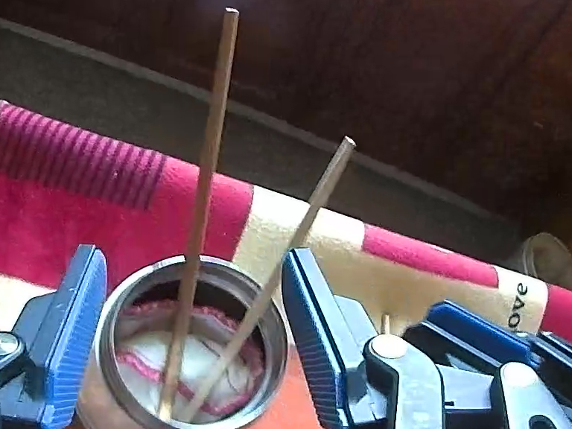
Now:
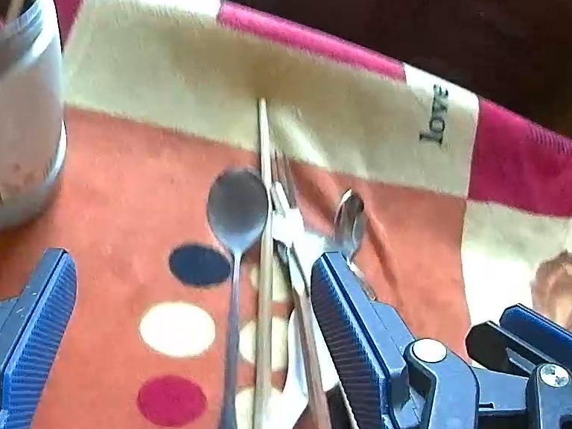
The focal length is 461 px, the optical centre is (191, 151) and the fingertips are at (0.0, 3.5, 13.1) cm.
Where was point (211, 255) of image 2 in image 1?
out of view
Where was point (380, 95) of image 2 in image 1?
[476, 303]
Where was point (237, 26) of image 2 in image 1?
[378, 254]
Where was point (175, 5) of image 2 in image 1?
[327, 233]
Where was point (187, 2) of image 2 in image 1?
[337, 230]
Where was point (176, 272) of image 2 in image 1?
out of view
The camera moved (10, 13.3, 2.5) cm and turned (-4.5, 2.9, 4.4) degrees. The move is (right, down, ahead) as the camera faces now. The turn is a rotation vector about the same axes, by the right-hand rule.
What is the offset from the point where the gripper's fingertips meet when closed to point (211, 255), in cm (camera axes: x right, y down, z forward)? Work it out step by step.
In image 1: out of view, so can't triangulate
Depth by eye ≈ 27.1 cm
Right of the camera = (x - centre x) * depth / focal length = (211 - 191) * 27.1 / 461 = 1.2 cm
Down from the camera = (y - centre y) * depth / focal length = (255 - 151) * 27.1 / 461 = 6.1 cm
From the fingertips = (right, down, depth) - fingertips = (1.2, 6.1, 27.1) - (0.0, 3.5, 13.1) = (1.2, 2.6, 14.0) cm
Between the fingers? no
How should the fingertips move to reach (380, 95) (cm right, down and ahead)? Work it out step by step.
In image 1: (476, 303)
Lens distortion: too large to triangulate
Depth by eye ≈ 33.7 cm
Right of the camera ≈ 14.7 cm
Down from the camera ≈ -4.4 cm
From the fingertips = (right, down, depth) - fingertips = (14.7, -4.4, 33.7) - (0.0, 3.5, 13.1) = (14.7, -7.9, 20.6) cm
Between the fingers? no
